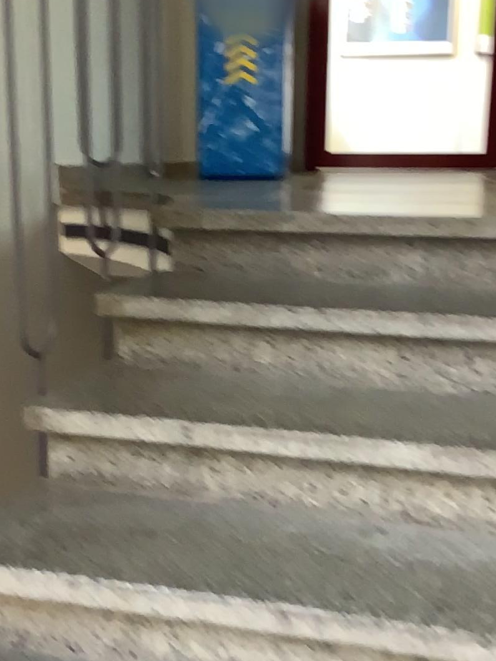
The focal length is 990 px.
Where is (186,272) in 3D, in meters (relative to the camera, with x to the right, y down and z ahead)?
(-0.14, -0.13, 2.30)

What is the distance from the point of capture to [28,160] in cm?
274

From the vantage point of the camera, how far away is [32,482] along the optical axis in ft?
6.29

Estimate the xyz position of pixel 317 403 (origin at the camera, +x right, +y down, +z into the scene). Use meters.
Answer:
(0.13, 0.14, 1.84)

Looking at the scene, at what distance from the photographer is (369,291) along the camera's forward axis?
83.3 inches

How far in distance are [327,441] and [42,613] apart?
0.55 m

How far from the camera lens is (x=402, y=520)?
167 centimetres

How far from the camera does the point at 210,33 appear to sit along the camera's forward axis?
4.21m

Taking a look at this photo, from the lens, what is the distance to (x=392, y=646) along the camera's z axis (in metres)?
1.40

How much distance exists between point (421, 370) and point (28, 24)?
1566 mm

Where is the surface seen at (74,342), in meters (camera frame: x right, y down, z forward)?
(-0.50, 0.04, 2.83)

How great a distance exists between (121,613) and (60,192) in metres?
1.25

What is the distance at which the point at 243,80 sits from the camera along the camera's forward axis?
163 inches

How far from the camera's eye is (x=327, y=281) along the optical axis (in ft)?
7.18

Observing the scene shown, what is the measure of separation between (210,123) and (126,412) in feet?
8.89

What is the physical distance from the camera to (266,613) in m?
1.42
